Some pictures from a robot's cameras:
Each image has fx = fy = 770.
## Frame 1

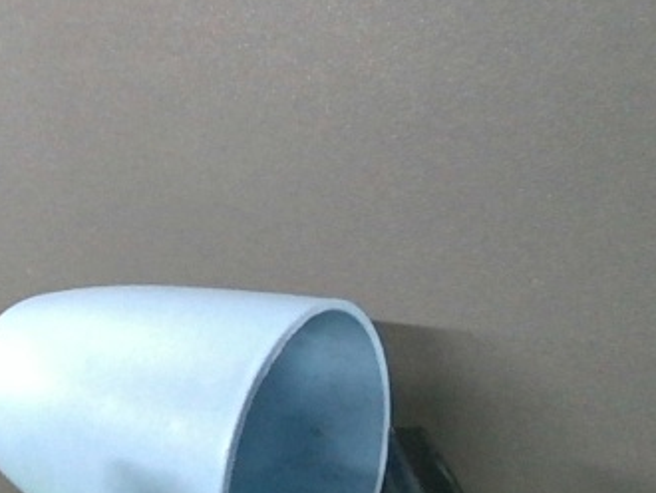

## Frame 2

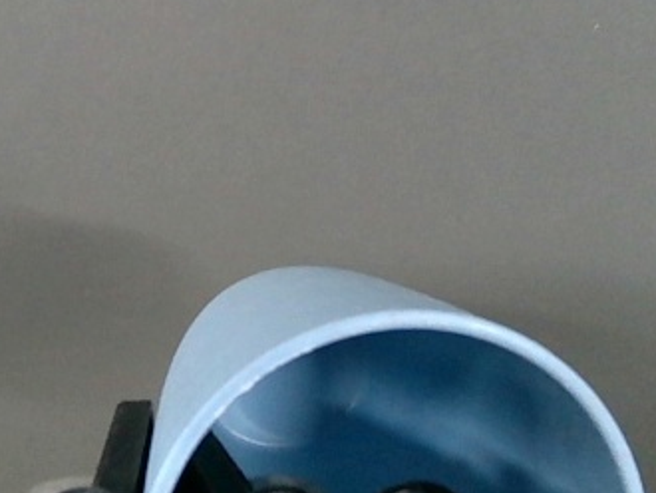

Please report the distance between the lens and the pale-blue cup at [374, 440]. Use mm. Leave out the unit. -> 227
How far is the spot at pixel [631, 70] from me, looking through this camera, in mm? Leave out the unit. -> 324
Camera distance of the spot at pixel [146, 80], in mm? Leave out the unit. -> 315
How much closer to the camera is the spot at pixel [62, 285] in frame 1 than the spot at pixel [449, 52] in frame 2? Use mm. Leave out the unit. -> 47
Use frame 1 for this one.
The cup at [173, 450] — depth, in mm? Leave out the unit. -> 163
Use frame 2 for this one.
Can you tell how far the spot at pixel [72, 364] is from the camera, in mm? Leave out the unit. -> 347
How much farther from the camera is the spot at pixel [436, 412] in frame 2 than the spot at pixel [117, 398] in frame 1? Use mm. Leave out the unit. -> 33
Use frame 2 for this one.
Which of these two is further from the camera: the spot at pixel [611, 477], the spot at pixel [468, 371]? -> spot at pixel [468, 371]
